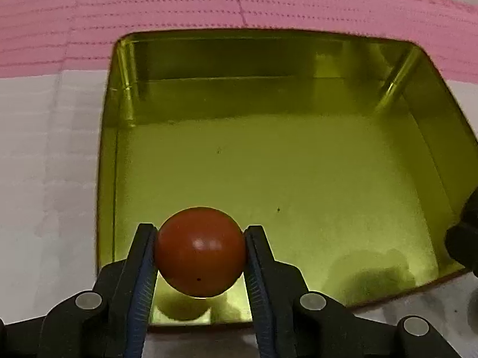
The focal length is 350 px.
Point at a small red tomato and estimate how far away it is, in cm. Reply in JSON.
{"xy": [201, 255], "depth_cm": 9.8}
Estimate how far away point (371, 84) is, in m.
0.264
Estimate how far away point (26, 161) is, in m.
0.215
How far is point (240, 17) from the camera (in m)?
0.309
